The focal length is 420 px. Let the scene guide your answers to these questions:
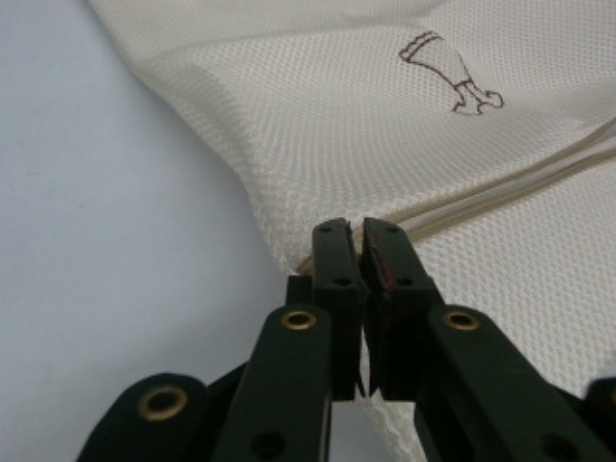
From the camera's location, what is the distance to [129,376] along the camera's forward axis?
16.3 cm

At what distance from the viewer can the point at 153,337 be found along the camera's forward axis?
0.173m

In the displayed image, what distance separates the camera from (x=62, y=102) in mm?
243

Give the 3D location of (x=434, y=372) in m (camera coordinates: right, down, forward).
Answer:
(0.021, 0.024, 0.069)

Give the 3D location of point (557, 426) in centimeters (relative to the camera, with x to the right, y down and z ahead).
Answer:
(3.1, 2.4, 5.1)

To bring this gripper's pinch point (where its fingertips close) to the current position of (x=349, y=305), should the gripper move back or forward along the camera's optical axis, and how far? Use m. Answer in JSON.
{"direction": "back", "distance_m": 0.033}

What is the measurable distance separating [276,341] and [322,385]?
0.012 m

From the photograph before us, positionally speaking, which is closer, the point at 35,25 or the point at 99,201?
the point at 99,201

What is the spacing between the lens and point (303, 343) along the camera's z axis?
2.70 inches

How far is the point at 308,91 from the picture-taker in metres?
0.241

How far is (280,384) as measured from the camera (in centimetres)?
6.1

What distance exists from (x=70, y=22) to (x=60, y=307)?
219mm

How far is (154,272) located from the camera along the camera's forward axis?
0.190 m

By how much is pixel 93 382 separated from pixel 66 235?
0.234 feet

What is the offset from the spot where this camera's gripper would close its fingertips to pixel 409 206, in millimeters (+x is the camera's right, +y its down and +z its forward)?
(34, -18, 72)

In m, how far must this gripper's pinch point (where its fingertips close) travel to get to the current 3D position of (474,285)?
0.090

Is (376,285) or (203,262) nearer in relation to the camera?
(376,285)

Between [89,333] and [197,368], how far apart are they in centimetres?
4.6

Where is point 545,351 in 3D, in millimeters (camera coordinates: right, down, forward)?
(100, 50, 172)

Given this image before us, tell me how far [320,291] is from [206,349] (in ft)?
0.360

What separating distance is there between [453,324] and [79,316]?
0.158 metres

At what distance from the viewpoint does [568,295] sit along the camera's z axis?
19.0 cm

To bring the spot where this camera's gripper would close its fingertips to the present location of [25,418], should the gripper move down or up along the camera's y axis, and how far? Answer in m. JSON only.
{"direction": "down", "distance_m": 0.060}

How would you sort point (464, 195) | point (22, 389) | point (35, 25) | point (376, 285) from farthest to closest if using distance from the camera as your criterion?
point (35, 25), point (464, 195), point (22, 389), point (376, 285)

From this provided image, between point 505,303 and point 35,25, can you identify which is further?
point 35,25

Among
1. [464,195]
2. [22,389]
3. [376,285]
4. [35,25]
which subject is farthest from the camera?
[35,25]

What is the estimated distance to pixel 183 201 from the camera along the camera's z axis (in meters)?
0.216
